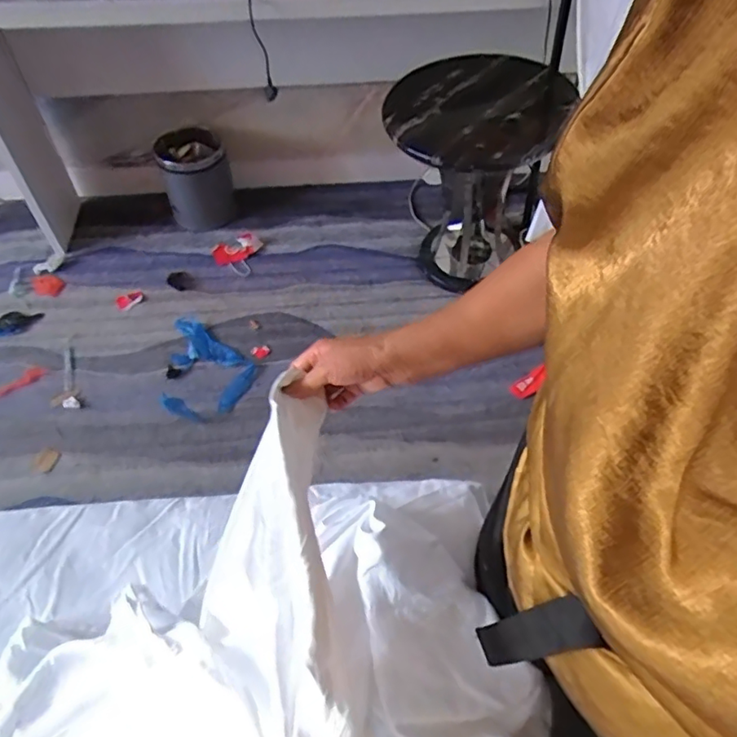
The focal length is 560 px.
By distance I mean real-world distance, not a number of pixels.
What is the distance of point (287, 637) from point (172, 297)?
148.2cm

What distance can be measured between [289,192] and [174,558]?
1585mm

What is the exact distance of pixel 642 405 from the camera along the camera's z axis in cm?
22.5

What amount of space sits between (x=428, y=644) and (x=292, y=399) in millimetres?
311

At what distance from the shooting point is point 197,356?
161.1 cm

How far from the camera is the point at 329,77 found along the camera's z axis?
152.8cm

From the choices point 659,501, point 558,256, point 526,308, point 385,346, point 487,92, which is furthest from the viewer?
point 487,92

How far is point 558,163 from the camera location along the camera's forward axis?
0.256 metres

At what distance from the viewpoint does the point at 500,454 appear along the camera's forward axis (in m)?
1.364

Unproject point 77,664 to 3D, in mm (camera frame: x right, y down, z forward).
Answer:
(-322, 327, 621)

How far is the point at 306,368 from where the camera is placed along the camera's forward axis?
0.619 metres

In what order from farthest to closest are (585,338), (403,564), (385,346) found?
(403,564) > (385,346) > (585,338)

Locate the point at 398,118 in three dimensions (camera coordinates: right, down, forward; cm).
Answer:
(7.6, -64.2, 144.2)

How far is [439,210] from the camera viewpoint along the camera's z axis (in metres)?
2.010

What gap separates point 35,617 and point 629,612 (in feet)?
2.418

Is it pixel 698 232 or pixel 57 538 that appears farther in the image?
pixel 57 538

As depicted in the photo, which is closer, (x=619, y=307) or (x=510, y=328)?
(x=619, y=307)

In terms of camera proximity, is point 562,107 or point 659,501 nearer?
point 659,501

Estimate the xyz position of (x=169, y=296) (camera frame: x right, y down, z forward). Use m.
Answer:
(-0.620, -0.225, 1.754)

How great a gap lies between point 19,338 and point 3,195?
674 millimetres

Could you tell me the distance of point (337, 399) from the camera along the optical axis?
64.0 cm

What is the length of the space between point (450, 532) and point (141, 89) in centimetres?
167.6

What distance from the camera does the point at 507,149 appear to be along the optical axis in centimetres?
131.3
